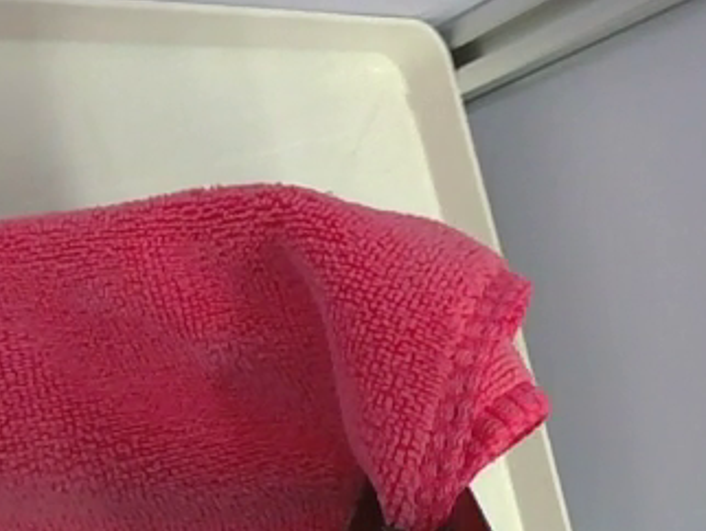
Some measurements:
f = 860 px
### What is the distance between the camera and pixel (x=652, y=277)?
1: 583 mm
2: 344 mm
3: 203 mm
2: 344 mm

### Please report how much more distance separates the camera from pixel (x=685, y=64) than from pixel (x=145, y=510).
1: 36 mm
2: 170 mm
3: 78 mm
2: 170 mm

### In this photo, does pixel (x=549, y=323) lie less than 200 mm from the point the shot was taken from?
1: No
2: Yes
1: No

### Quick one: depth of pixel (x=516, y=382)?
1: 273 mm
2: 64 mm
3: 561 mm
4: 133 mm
4: 133 mm

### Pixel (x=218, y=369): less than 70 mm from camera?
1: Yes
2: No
2: No

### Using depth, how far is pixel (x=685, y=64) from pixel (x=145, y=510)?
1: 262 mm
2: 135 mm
1: 262 mm

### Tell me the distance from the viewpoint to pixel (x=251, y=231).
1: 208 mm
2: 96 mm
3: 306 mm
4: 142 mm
4: 142 mm

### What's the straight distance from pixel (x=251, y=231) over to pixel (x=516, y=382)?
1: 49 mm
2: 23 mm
1: 49 mm

